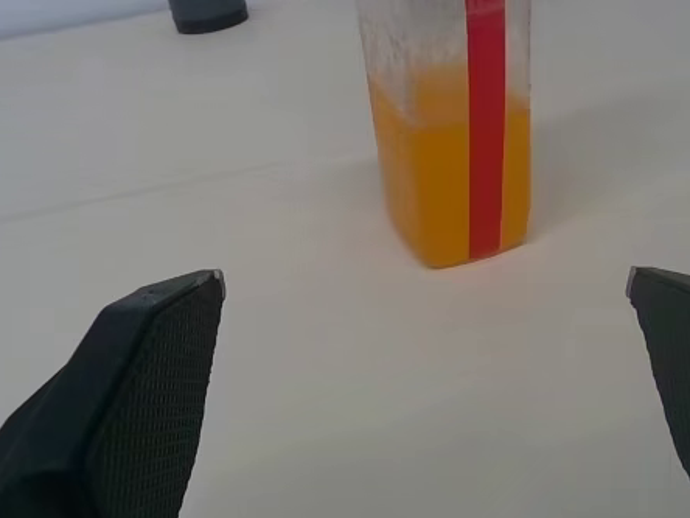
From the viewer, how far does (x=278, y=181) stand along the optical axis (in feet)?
0.898

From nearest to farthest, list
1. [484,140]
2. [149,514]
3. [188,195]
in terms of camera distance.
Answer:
[149,514] → [484,140] → [188,195]

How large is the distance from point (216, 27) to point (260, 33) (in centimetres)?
4.9

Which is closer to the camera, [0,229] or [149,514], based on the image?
[149,514]

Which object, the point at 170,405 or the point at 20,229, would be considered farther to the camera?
the point at 20,229

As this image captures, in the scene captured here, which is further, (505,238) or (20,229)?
(20,229)

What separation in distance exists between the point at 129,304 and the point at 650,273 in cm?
8.0

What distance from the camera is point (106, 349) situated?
72mm

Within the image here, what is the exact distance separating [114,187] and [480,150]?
0.190 m

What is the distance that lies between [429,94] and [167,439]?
0.418 feet

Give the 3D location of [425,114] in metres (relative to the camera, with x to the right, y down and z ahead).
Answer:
(0.024, -0.042, 0.176)

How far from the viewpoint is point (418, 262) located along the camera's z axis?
0.210 metres

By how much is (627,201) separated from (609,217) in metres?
0.013

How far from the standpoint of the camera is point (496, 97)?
0.575 feet

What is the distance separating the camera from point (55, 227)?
0.899ft

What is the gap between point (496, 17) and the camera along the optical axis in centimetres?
16.4

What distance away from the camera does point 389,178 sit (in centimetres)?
21.7

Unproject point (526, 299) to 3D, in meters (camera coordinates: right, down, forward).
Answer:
(0.056, 0.013, 0.185)

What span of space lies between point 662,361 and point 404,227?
0.432 feet

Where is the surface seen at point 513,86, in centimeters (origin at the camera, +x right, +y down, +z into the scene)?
(5.0, -5.1, 17.5)

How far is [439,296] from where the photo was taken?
0.194 meters

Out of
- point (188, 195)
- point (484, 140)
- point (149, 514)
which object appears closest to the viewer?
point (149, 514)

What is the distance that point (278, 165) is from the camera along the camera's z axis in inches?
11.28
